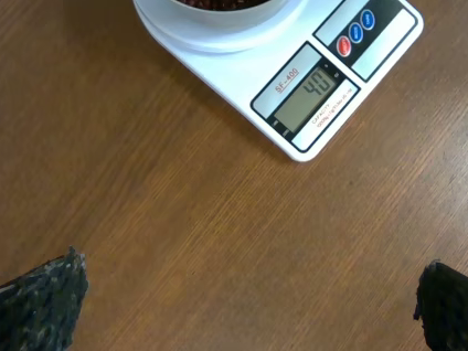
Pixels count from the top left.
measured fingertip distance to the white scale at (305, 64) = 20.9 cm
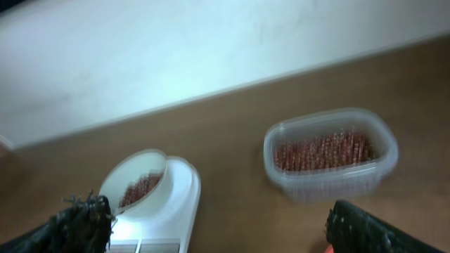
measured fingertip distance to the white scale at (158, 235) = 29.8 cm
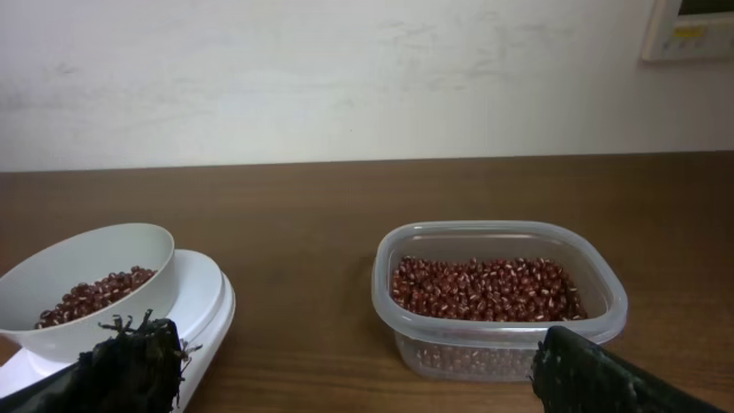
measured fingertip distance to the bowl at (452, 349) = 16.6 cm
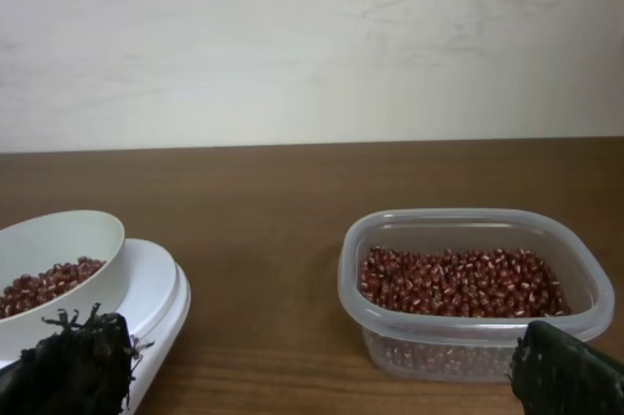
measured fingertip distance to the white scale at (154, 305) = 24.4 cm
